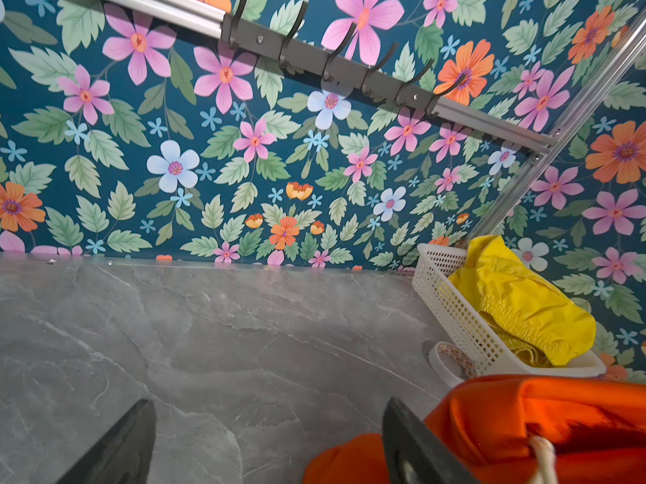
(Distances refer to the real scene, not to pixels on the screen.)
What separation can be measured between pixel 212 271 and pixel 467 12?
0.63 metres

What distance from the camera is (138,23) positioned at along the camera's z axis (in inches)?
13.86

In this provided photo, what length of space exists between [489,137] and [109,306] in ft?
2.80

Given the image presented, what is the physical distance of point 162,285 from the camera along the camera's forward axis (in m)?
0.49

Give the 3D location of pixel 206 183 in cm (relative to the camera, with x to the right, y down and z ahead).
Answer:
(-22.2, -10.3, 51.7)

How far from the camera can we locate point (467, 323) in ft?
2.20

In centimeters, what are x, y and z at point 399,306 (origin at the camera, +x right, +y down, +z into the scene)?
(17.8, 14.9, 74.7)

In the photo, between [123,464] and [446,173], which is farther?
[446,173]

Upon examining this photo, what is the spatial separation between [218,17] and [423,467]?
0.46m

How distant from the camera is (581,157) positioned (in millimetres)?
794

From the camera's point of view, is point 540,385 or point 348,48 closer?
point 540,385

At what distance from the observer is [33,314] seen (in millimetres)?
349

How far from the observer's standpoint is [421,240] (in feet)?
2.90

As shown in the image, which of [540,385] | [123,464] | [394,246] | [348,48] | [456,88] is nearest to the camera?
[123,464]

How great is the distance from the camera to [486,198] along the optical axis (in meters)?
0.88

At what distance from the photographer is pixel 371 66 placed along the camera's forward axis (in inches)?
20.86

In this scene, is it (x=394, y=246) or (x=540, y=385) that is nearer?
(x=540, y=385)

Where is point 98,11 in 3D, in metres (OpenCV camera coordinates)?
(-0.283, -0.274, 0.327)

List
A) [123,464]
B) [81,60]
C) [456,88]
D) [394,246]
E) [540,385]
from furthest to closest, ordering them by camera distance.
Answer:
[394,246]
[456,88]
[81,60]
[540,385]
[123,464]

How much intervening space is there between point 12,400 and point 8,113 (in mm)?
356

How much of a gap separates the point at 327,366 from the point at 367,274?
33.7cm

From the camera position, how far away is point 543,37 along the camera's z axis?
0.64m

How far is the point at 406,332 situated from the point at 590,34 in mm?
656
